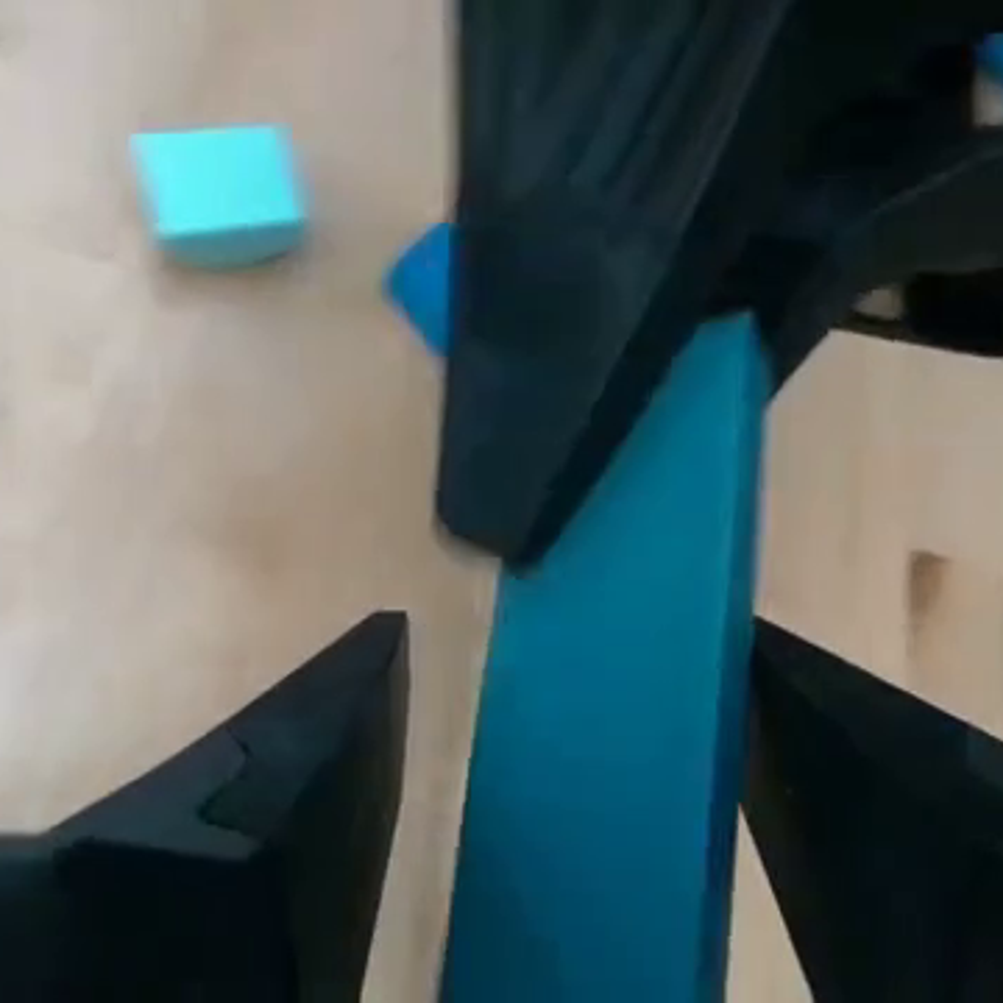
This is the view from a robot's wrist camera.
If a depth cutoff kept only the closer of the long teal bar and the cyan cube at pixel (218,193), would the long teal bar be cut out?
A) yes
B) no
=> B)
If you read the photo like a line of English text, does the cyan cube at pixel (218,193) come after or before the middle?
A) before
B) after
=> A)
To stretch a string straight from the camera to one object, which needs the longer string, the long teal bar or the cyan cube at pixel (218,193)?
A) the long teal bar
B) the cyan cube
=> B)
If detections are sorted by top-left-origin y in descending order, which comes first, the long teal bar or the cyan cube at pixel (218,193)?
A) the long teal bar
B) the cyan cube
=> A)
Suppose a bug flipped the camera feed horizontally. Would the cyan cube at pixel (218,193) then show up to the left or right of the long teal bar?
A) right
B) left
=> A)
